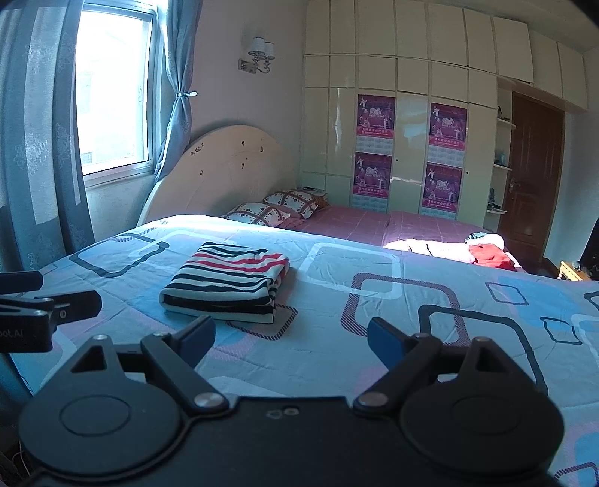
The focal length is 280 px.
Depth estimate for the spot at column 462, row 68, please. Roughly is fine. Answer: 1.96 m.
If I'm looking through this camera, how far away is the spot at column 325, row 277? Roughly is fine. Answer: 0.67 m.
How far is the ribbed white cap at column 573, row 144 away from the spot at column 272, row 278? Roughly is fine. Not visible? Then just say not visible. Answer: not visible
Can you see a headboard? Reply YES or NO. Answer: YES.
